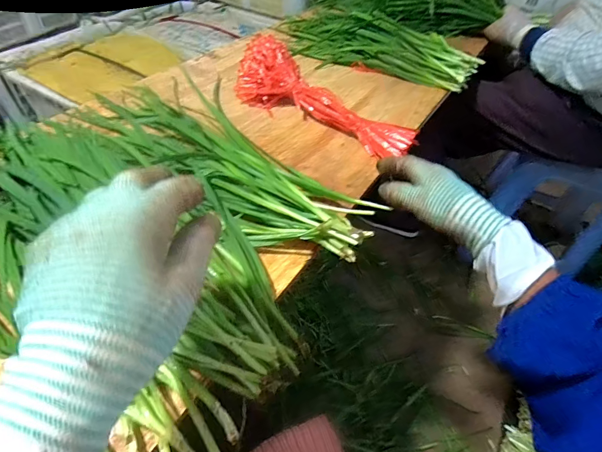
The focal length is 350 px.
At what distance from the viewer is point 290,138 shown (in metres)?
0.542

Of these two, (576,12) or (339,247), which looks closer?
(339,247)

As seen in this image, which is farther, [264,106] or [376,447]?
[376,447]

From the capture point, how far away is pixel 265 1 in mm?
1618

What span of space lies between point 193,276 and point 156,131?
0.411 metres

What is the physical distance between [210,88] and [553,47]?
2.324 ft

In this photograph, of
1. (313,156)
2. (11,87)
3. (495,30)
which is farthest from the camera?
(11,87)

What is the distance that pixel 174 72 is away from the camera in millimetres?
654

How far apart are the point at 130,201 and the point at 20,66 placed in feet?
4.433

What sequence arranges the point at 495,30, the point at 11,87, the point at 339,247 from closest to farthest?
the point at 339,247, the point at 495,30, the point at 11,87

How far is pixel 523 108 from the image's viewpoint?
0.853m

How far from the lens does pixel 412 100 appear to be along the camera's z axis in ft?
2.161

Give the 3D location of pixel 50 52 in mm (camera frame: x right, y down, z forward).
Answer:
(-864, -599, 1222)

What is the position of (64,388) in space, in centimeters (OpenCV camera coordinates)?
(-9.1, 6.3, 13.7)

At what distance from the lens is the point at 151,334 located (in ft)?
0.517

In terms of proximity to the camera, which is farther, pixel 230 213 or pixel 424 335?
pixel 424 335

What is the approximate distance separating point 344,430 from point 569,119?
0.886 m

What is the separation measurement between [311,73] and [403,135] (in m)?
0.289

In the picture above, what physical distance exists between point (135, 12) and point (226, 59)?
3.794 ft

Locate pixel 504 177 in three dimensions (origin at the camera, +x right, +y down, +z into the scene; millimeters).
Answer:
(674, -161, 1175)

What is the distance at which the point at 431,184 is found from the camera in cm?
35.5

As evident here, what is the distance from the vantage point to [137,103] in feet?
1.907

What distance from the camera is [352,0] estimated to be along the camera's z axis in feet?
3.108
